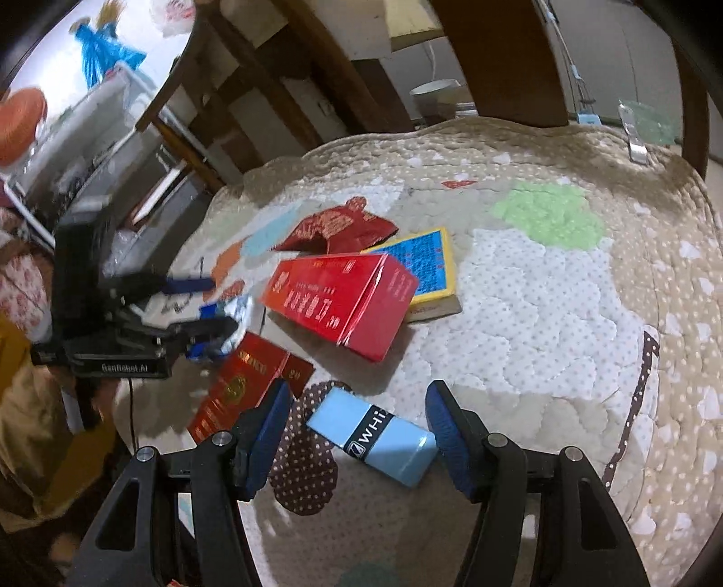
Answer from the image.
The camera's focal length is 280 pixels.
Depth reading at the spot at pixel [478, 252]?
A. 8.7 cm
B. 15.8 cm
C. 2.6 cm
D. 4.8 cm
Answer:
B
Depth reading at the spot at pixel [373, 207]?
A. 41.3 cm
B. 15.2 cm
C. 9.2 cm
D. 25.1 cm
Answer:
D
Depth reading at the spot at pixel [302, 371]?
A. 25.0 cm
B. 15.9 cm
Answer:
B
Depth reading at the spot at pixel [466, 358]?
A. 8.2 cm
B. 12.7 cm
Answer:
B
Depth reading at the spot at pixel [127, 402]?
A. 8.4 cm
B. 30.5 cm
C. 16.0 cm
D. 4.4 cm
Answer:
B
